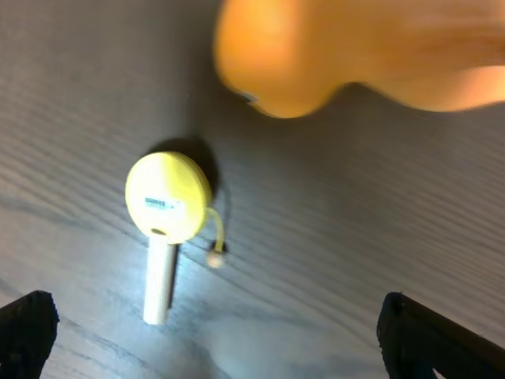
1. In this wrist-cam shot, is the orange toy located at x=448, y=54 right of the fingers? (yes/no)
yes
2. Along the approach axis only, how far from the fingertips to the orange toy located at x=448, y=54? A rough figure will do. Spell it out.
two inches
3. which way in the cam pic up or down so the jaws face the orange toy located at x=448, y=54
up
